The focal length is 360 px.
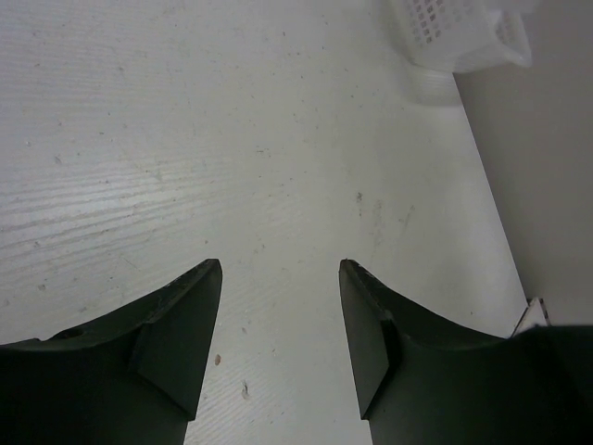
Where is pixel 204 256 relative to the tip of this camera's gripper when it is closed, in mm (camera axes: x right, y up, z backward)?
(-46, -1, -67)

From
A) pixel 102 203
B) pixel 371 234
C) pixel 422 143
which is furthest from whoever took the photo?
pixel 422 143

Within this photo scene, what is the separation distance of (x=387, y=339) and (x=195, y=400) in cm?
7.0

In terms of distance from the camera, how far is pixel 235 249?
0.765 feet

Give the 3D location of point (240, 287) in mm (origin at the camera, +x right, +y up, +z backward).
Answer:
(-31, -38, -230)

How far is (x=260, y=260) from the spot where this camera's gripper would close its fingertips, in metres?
0.097

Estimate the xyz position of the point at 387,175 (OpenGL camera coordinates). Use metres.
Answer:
(0.104, 0.055, -0.383)

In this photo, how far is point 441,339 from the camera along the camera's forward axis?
6.6 cm

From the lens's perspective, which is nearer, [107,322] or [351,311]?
[107,322]

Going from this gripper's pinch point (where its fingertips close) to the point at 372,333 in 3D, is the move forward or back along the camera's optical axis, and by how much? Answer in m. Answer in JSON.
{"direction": "back", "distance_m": 0.059}

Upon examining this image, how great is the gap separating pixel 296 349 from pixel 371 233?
0.460 feet

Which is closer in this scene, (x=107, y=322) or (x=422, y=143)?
(x=107, y=322)

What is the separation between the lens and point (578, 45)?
528mm

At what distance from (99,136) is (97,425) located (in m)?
0.165

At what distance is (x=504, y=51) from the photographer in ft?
1.437

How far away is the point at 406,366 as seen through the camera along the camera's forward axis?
0.215 feet

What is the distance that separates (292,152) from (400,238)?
0.159m

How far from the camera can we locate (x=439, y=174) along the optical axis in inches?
18.72

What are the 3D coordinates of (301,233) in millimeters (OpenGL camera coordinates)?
(9, -4, -277)

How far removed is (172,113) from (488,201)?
1.785ft

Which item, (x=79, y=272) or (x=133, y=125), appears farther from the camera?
(x=133, y=125)

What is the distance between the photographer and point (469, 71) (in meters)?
0.591

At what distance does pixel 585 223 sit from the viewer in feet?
1.878

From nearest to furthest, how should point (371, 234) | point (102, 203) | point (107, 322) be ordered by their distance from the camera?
point (107, 322)
point (102, 203)
point (371, 234)

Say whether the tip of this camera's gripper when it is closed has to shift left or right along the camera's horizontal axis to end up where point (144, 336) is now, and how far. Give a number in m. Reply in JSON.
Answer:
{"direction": "left", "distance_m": 0.026}

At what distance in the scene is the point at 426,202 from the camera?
0.433 metres

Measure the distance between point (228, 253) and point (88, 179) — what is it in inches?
3.51
